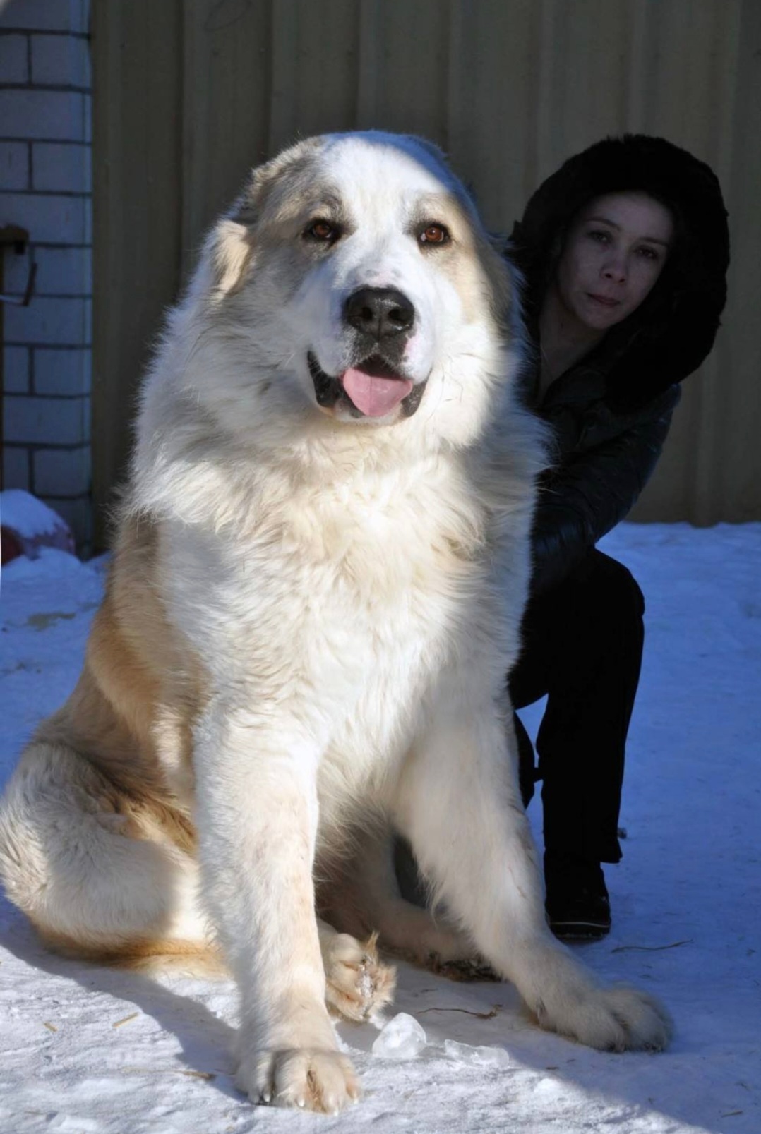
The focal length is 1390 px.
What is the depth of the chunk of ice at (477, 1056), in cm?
227.0
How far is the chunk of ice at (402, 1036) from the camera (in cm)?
231.4
